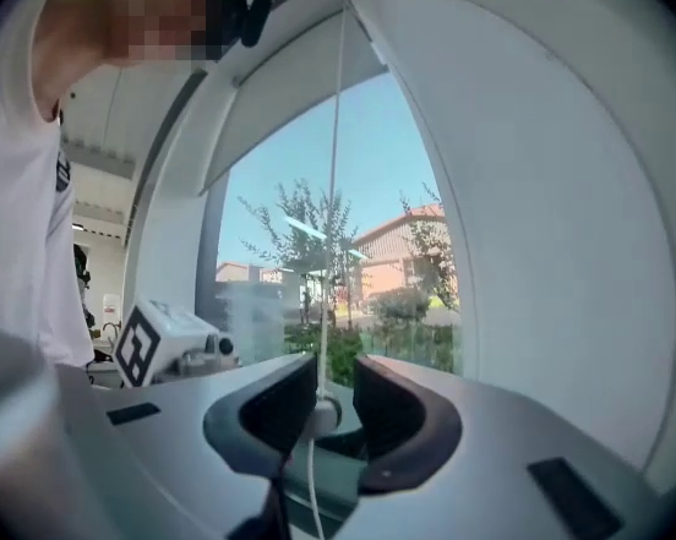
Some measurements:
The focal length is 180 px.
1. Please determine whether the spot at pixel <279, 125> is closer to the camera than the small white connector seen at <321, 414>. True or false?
false
